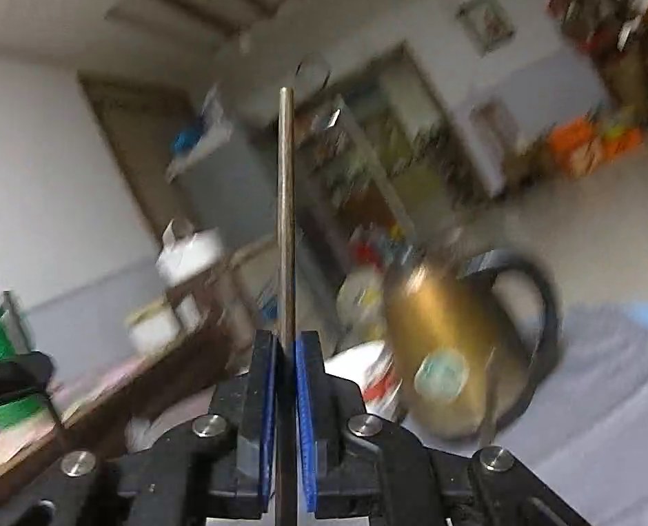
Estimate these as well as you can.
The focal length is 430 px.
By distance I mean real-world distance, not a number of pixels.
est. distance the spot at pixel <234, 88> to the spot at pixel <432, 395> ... 4677 mm
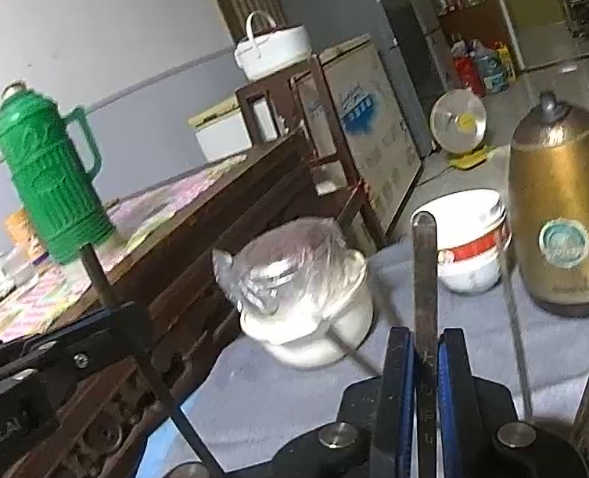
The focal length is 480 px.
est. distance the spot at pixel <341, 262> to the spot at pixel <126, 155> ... 1545 mm
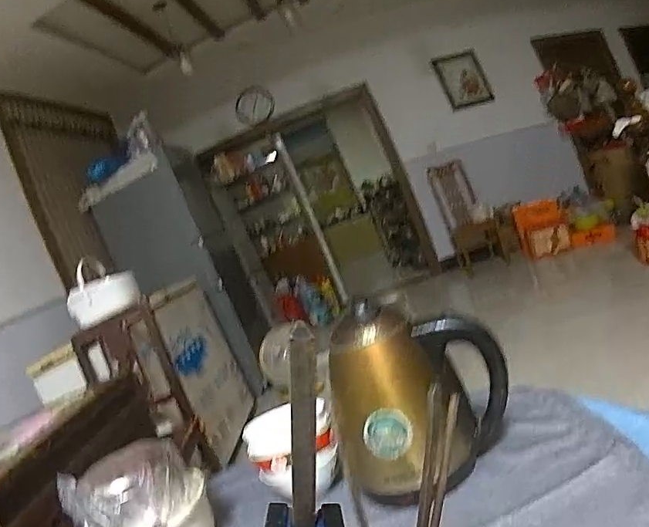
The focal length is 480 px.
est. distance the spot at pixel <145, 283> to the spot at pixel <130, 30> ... 1847 mm
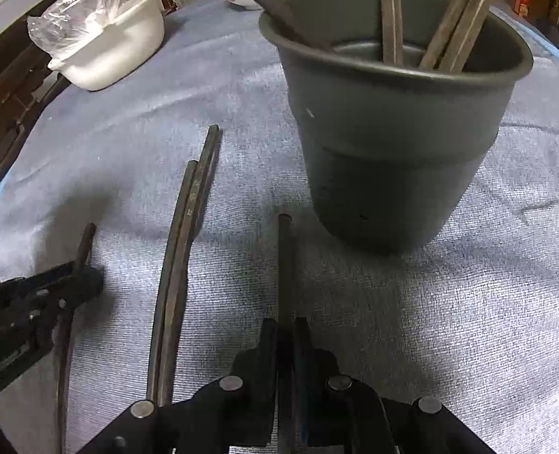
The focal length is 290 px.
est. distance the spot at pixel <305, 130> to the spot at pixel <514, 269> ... 124 mm
